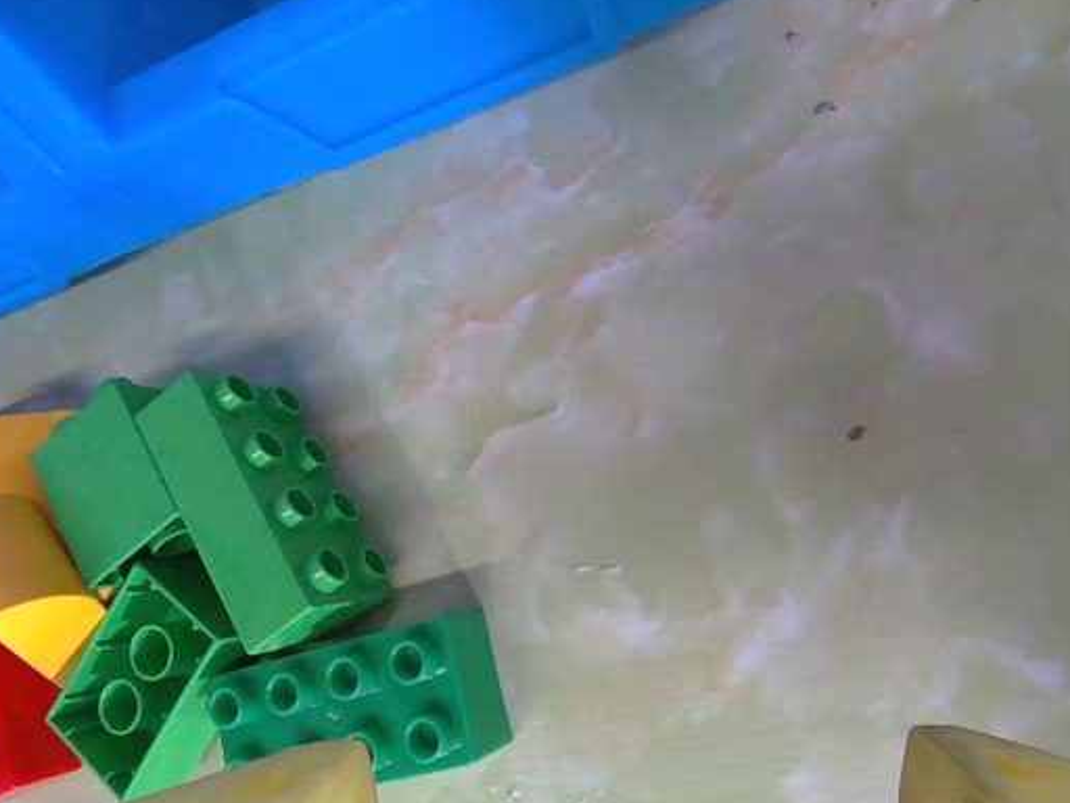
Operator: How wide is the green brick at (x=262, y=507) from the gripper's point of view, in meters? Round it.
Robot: 0.03
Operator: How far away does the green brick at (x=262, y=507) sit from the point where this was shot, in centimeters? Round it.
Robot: 18
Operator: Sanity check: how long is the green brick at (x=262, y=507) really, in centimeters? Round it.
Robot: 6
